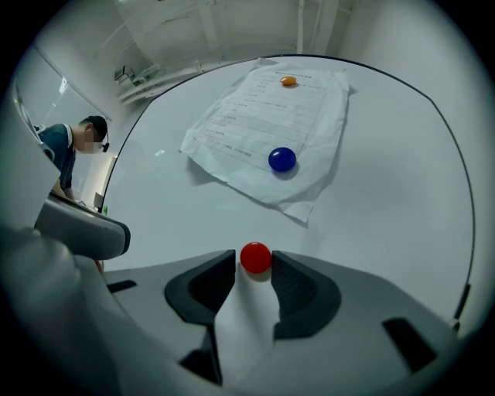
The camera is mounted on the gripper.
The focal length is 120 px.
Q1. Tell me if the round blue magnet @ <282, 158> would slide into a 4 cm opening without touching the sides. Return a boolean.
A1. True

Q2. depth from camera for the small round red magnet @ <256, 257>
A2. Around 11.2 cm.

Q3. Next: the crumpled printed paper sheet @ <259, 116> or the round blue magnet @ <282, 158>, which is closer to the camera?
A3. The round blue magnet.

